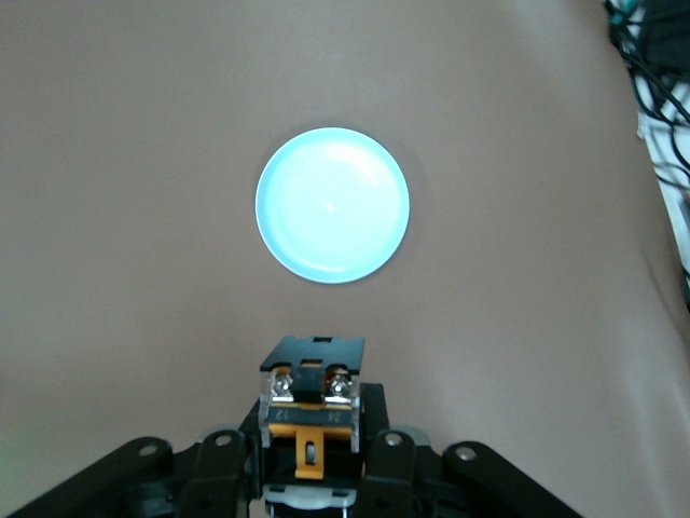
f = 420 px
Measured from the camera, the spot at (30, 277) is 21 inches away.
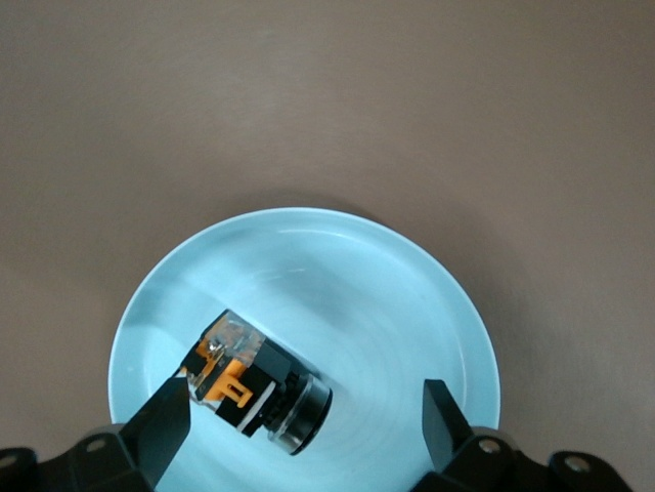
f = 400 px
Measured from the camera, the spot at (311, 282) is 8 inches away.
